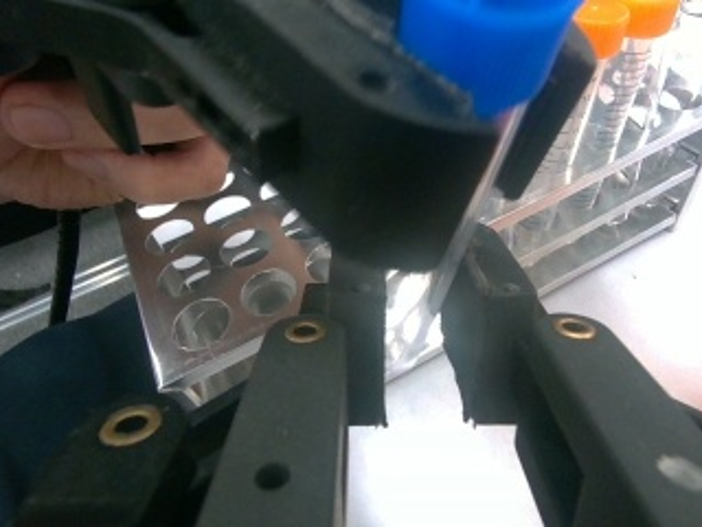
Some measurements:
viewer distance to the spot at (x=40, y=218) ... 49.4 inches.
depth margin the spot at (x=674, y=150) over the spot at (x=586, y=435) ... 5.8 inches.
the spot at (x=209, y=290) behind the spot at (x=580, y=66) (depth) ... 4.4 inches.
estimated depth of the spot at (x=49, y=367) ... 11.9 inches.
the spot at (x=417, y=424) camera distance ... 7.6 inches.
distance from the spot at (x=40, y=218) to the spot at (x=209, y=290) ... 52.3 inches.
